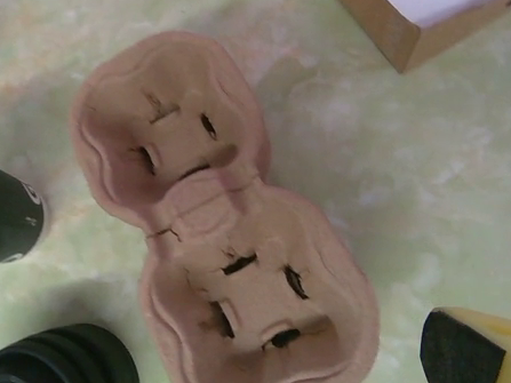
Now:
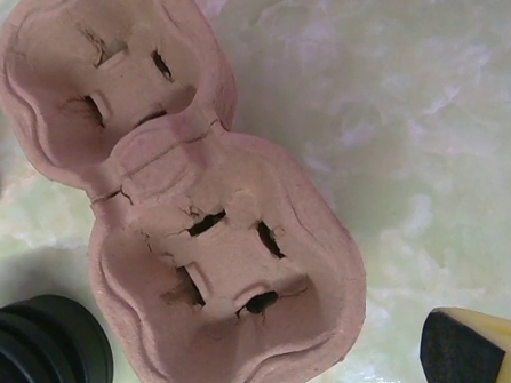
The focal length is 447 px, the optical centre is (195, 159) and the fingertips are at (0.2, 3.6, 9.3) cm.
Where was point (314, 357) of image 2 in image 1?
out of view
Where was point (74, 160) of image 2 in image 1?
[131, 200]
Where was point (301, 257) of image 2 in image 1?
[322, 298]
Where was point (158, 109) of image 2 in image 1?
[203, 162]
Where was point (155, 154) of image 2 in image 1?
[204, 199]
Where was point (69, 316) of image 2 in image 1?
[106, 343]
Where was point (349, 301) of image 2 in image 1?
[364, 335]
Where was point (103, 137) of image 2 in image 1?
[153, 183]
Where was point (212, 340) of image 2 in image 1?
[238, 370]
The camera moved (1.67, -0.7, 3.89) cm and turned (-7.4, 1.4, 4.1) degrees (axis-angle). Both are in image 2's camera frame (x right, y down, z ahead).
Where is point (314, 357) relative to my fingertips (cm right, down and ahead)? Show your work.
In image 1: out of view, so can't triangulate
Estimated depth: about 17.0 cm
Right of the camera = (x - centre x) * depth / focal length = (314 - 195) * 17.0 / 447 = 4.5 cm
Down from the camera = (y - centre y) * depth / focal length = (357 - 159) * 17.0 / 447 = 7.5 cm
Offset = (right, down, depth) - fingertips = (4.5, 7.5, 17.0) - (0.2, 3.6, 9.3) = (4.3, 3.9, 7.7) cm
Between the fingers? no
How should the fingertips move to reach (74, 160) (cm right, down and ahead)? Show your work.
In image 1: (131, 200)
Lens distortion: small
Without the rotation = (131, 200) rotated by (7.4, -1.4, -4.1) degrees = (121, 147)
Disparity in x = 121 - 74 = 47 px
Pixels from centre = 121 - 195 = -74 px
Depth = (focal length * move right - pixels from centre * move ahead) / disparity = (447 * 1.67 - (-74) * 3.89) / 47 = (746.49 - (-287.86)) / 47 = 1034.35 / 47 = 22.0 cm
Right of the camera = (x - centre x) * depth / focal length = (74 - 195) * 22.0 / 447 = -6.0 cm
Down from the camera = (y - centre y) * depth / focal length = (160 - 159) * 22.0 / 447 = 0.0 cm
Offset = (right, down, depth) - fingertips = (-6.0, 0.0, 22.0) - (0.2, 3.6, 9.3) = (-6.2, -3.6, 12.7) cm
Between the fingers? no
